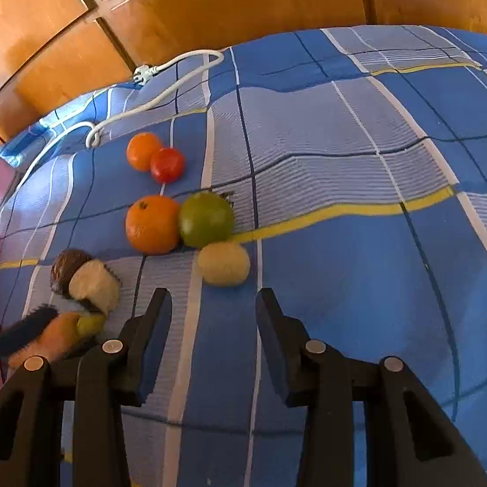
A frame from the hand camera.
Q1. Suppose the lemon is to be moved into the carrot's column of the photo. Is the needed shift toward the right?
A) yes
B) no
A1. B)

Q2. Which of the lemon or the carrot would a right-to-left scan of the image pass over second?
A) the lemon
B) the carrot
A2. B)

